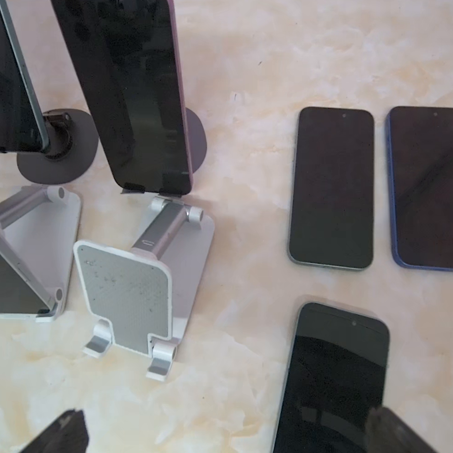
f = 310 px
Distance check: which is farther from the gripper's fingertips, the white stand at pixel (x=140, y=284) or the purple phone at pixel (x=115, y=16)?
Answer: purple phone
In the image, to move the white stand at pixel (x=140, y=284) to the purple-cased phone at pixel (x=69, y=15), is the direction down or up?
Answer: up
To reach the purple-cased phone at pixel (x=69, y=15), does the white stand at pixel (x=140, y=284) need to go left or right, judging by the image?
Answer: left
